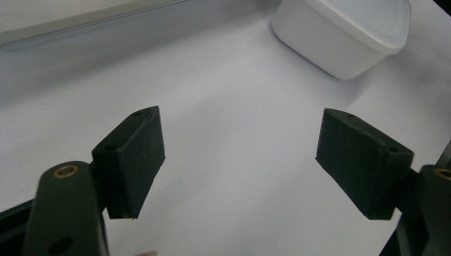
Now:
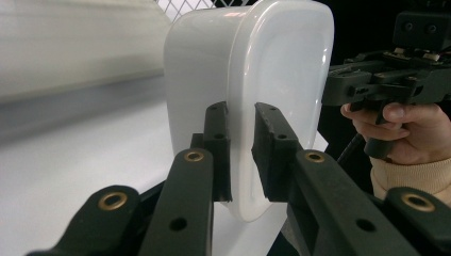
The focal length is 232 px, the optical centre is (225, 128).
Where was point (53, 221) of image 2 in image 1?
[203, 120]
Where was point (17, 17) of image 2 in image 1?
out of view
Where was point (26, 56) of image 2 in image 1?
out of view
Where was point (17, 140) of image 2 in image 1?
[159, 45]
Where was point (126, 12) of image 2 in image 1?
out of view
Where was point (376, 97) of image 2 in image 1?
moved
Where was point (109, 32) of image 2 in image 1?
out of view
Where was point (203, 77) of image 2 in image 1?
out of view
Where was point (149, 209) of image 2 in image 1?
on the gripper
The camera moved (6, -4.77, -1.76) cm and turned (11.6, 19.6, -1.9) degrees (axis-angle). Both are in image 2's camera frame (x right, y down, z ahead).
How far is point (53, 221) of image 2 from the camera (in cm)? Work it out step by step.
In image 1: (203, 120)
Lens distortion: small
Without the rotation = (203, 120) rotated by (-11.6, -19.6, 1.9) degrees = (115, 167)
Parallax in x = 115 - 53 = 62 px
Pixels from centre = 115 - 225 = -110 px
Depth = (focal length · move right - pixels from centre · move ahead) / parallax = (232 · 6 - (-110) · (-1.76)) / 62 = (1392 - 193.6) / 62 = 1198.4 / 62 = 19.3 cm
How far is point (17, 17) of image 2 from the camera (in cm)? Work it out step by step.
In image 1: out of view, so can't triangulate
Depth by eye ≈ 25.1 cm
